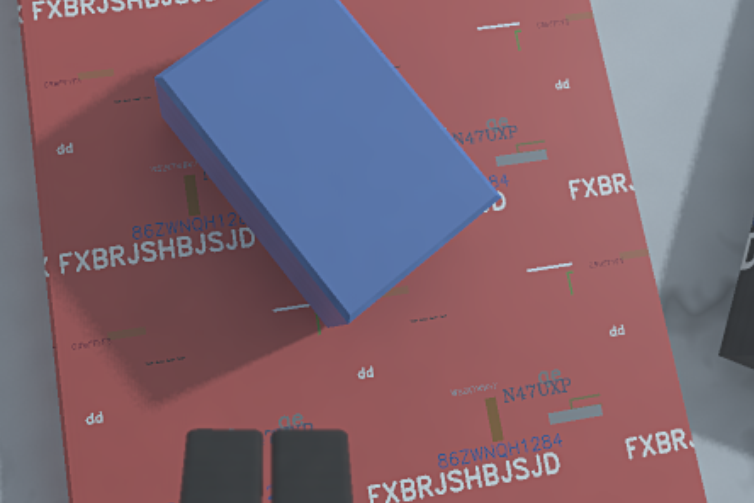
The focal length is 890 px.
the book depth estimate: 19.7cm
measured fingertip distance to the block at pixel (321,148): 8.1cm
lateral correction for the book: left
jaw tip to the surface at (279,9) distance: 10.1cm
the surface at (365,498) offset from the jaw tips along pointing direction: 5.3cm
